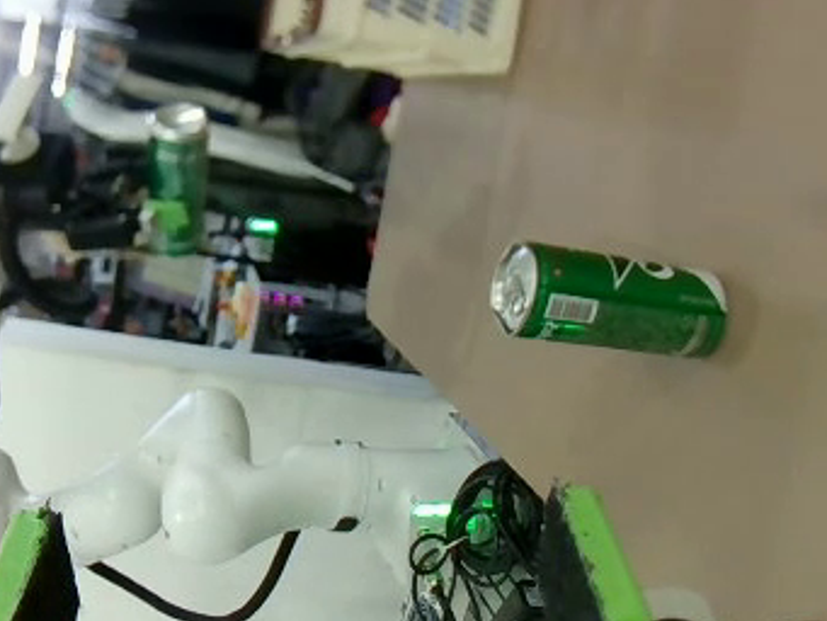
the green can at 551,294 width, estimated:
4.9 centimetres
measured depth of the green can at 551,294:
43.0 centimetres
